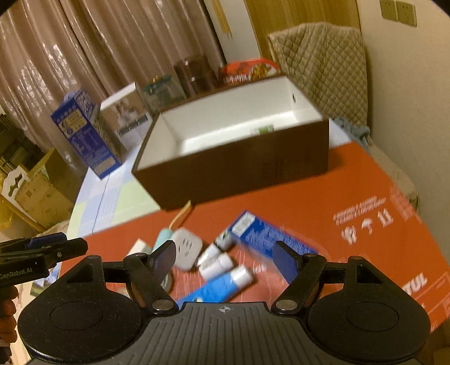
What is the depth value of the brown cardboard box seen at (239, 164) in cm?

approx. 33.4 cm

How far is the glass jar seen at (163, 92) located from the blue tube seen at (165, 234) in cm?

approx. 45.1 cm

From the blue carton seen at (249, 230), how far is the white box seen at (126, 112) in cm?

approx. 53.8 cm

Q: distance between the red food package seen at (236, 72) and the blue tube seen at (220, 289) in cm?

approx. 59.7 cm

